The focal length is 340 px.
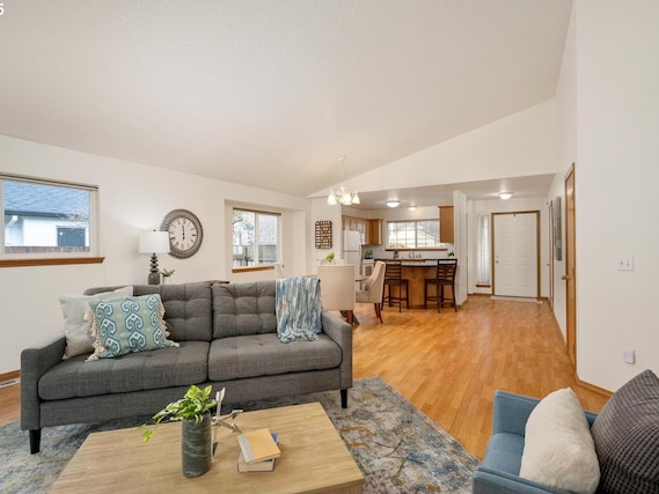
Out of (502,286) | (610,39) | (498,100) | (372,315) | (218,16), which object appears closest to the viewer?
(218,16)

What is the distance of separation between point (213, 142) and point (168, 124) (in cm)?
67

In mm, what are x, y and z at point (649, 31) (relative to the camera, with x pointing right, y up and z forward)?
(2389, 1613, 2628)

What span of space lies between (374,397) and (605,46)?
135 inches

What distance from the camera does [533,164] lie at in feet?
16.6

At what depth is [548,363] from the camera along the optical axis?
11.9ft

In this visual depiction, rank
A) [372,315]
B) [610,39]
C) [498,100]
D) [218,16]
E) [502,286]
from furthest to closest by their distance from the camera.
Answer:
[502,286], [372,315], [498,100], [610,39], [218,16]

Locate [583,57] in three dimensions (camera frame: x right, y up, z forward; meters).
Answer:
(2.18, 1.63, 3.00)

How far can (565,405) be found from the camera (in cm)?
129

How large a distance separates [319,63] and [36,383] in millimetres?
3214

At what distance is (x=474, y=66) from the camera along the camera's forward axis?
3696 millimetres

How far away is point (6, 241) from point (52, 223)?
1.42ft

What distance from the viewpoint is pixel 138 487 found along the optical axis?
1253mm

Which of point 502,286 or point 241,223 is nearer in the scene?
point 241,223

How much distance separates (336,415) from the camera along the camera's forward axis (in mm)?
2496

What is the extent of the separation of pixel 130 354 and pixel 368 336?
308 cm

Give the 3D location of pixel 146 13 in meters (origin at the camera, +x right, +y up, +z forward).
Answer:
(-1.22, 1.56, 2.25)

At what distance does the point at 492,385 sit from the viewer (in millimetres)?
3080

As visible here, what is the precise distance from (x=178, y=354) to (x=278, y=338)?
747 millimetres

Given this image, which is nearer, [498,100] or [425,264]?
[498,100]

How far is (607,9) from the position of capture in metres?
2.83

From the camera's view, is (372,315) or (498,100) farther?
(372,315)

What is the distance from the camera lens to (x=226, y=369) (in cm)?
231
